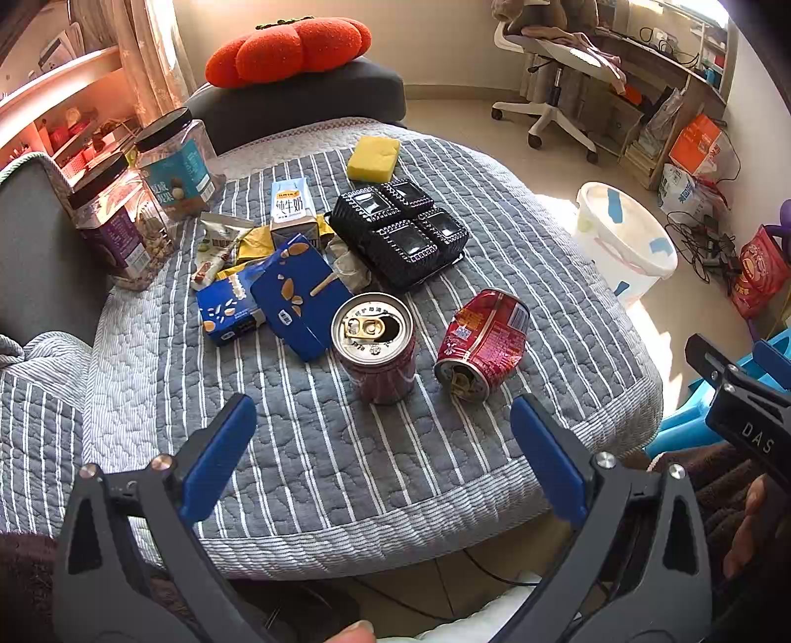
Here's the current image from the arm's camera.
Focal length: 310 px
1. Zoomed in at the bottom of this image and scrolling up, which of the crushed can at column 482, row 344 or the quilted grey striped worktop at column 445, row 475 comes into view first?
The quilted grey striped worktop
2. Cropping away the lower part of the picture bit by bit, which of the quilted grey striped worktop at column 445, row 475 or the crushed can at column 482, row 344 is the last to remain?
The crushed can
